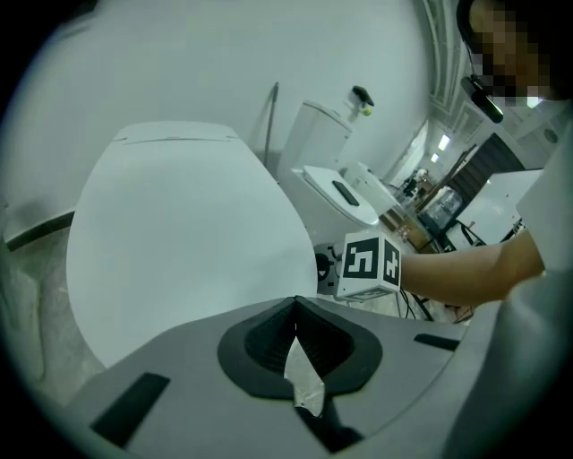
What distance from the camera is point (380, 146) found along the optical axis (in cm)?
175.8

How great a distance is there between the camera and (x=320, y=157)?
2.445 ft

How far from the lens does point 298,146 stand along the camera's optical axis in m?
0.63

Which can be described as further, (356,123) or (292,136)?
(356,123)

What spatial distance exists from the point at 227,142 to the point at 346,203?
0.50m

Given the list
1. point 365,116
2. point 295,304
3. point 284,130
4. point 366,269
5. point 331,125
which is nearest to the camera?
point 295,304

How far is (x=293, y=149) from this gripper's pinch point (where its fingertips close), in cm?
72.8

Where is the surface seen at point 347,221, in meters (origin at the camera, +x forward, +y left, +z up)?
(0.532, -0.230, 0.033)

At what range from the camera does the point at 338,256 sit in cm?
21.4

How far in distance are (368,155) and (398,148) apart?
4.542ft

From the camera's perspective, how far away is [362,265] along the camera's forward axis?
15.8 cm

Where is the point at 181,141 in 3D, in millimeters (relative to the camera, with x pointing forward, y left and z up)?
(278, 309, 249)

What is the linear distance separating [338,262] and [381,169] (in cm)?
340.4

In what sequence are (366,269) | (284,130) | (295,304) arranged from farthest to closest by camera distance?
(284,130) → (366,269) → (295,304)

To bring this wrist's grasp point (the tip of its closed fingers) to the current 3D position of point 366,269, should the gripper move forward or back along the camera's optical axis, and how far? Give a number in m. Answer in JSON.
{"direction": "forward", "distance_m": 0.039}

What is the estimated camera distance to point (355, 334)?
0.05 metres

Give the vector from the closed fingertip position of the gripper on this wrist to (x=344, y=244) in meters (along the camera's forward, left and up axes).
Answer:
(0.104, -0.079, 0.030)

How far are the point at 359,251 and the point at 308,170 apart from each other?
58.4 centimetres

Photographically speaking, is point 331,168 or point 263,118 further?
point 331,168

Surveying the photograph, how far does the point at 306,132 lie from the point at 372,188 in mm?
1085

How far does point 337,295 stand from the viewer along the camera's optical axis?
0.17 metres

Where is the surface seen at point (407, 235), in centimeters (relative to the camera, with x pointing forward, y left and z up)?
(193.3, -201.2, -9.2)

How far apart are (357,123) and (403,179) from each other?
5.03 m

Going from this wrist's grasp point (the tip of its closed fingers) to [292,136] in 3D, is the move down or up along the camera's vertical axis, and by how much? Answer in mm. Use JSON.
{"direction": "up", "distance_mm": 547}

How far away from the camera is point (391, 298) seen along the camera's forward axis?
0.93 meters

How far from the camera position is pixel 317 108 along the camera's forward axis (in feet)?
1.61
